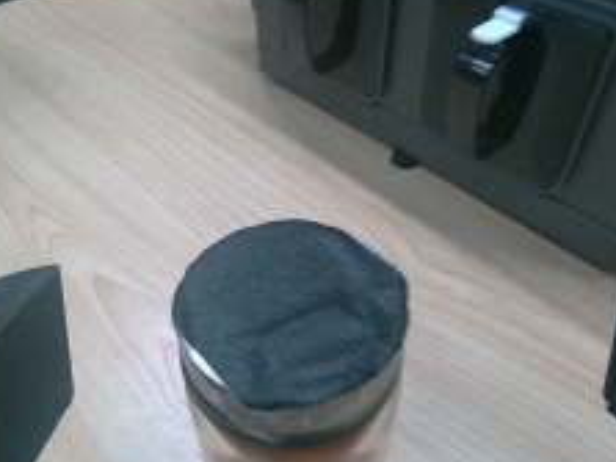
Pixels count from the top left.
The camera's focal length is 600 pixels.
Measured from the camera, point (120, 87) is 48 centimeters away.
The distance from the camera to point (459, 23) is 31 centimeters.
Of point (45, 366) and point (114, 15), the camera is farther from point (114, 15).
